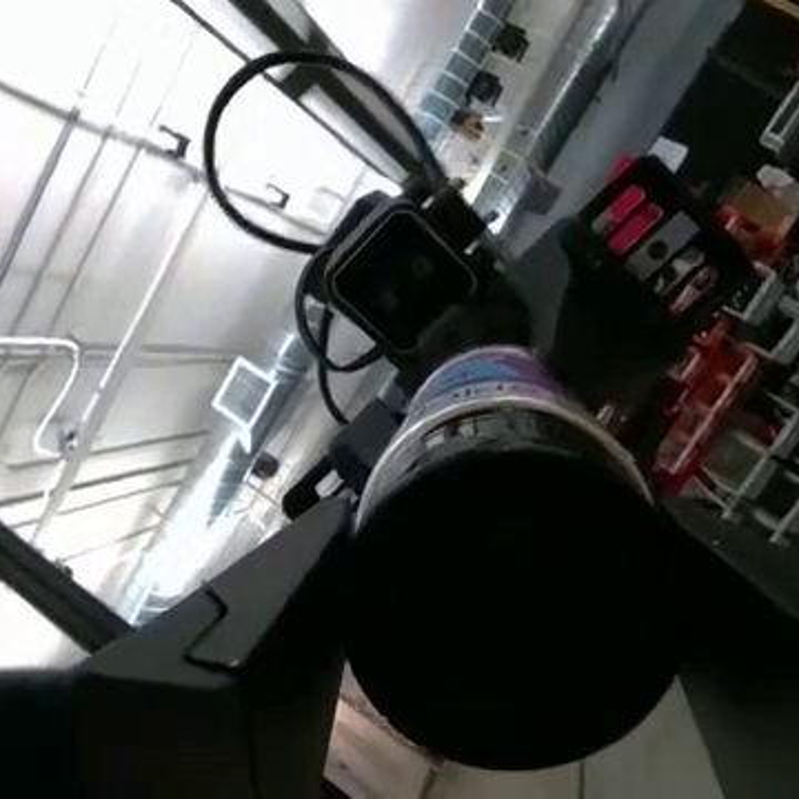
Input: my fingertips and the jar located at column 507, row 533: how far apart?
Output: 0.9 inches
